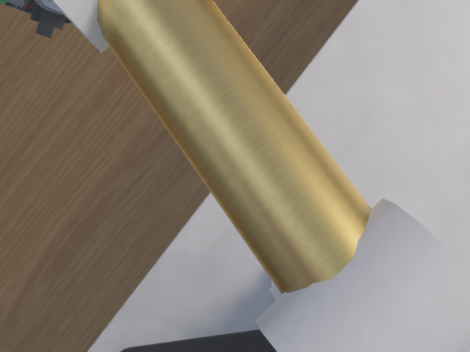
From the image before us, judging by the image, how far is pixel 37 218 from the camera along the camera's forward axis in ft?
5.754

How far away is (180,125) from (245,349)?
0.611 metres

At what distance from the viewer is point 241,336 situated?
106.2cm

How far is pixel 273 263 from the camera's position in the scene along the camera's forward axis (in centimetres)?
48.2

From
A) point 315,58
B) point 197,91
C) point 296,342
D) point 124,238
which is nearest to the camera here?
point 296,342

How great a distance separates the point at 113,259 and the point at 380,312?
1.361m

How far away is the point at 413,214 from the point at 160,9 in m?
0.651

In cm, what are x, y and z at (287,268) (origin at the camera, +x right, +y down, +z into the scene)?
(3.1, 5.4, 47.3)

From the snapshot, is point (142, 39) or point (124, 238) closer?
point (142, 39)

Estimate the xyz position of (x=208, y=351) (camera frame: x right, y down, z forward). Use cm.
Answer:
(-3.5, 23.2, 106.1)

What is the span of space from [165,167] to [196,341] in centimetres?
74.3

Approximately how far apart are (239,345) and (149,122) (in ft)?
2.634

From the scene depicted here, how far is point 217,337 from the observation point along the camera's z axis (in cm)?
106.2

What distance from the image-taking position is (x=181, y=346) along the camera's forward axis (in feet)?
3.481

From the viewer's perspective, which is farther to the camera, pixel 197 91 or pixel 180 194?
pixel 180 194

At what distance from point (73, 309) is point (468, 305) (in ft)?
4.613

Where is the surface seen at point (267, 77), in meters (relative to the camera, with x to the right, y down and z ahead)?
(0.021, -0.063, 0.515)

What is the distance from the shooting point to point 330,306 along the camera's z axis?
17.60 inches

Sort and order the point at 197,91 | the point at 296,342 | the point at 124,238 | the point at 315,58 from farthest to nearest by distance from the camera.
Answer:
the point at 124,238 > the point at 315,58 > the point at 197,91 > the point at 296,342

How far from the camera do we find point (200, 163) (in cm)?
50.7

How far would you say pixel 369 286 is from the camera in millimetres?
444

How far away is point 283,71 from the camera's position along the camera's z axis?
5.798ft
